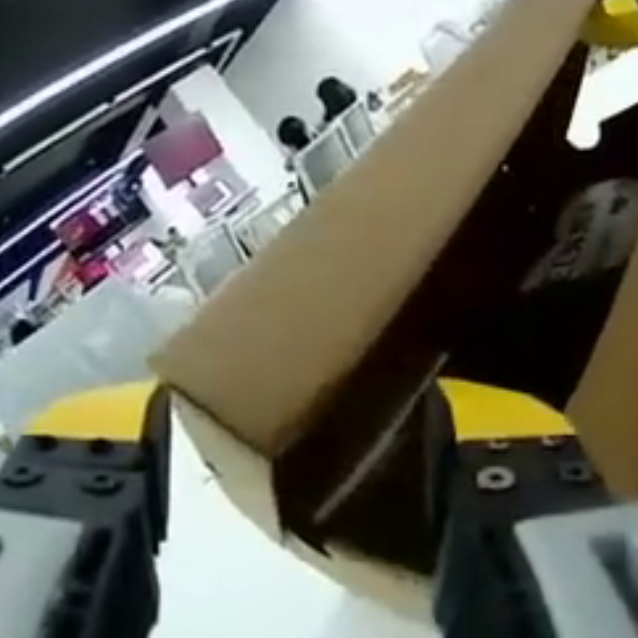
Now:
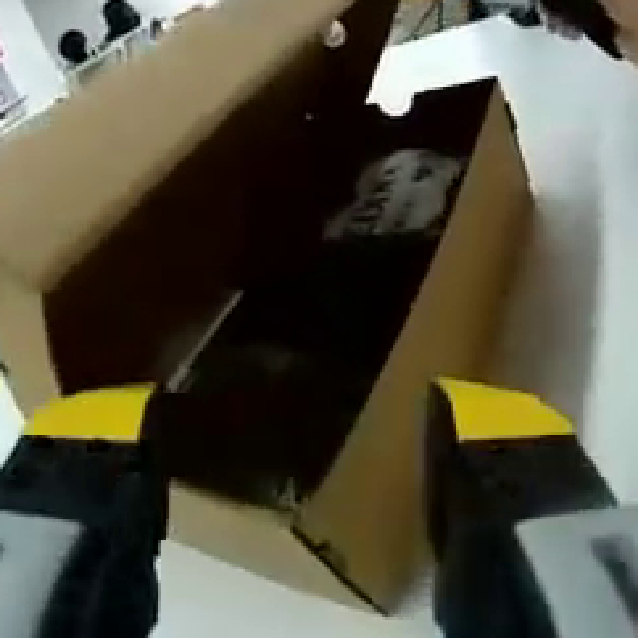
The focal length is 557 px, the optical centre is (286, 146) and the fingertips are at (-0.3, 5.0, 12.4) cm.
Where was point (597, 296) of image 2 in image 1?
out of view
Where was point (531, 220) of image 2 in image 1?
out of view
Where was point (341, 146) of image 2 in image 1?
[541, 192]
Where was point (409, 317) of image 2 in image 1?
[591, 360]
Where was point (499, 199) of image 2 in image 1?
out of view
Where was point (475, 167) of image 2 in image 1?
out of view
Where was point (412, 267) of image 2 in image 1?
[599, 306]
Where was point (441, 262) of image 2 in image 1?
[626, 295]
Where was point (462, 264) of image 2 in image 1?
out of view
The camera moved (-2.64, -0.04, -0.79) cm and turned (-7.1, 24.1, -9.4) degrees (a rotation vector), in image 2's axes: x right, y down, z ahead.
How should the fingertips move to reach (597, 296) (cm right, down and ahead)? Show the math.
Same point in image 1: out of view, so can't triangulate
Depth by eye ≈ 25.4 cm
Right of the camera ≈ 16.4 cm
Down from the camera ≈ 7.9 cm
From the fingertips = (right, down, depth) - fingertips = (16.4, 7.9, 25.4) - (-0.3, 5.0, 12.4) = (16.7, 2.9, 13.0) cm
Between the fingers? no
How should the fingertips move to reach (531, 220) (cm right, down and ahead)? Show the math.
Same point in image 1: out of view, so can't triangulate
Depth by eye ≈ 33.9 cm
Right of the camera ≈ 16.1 cm
Down from the camera ≈ 4.8 cm
From the fingertips = (right, down, depth) - fingertips = (16.1, 4.8, 33.9) - (-0.3, 5.0, 12.4) = (16.4, -0.2, 21.5) cm
Between the fingers? no
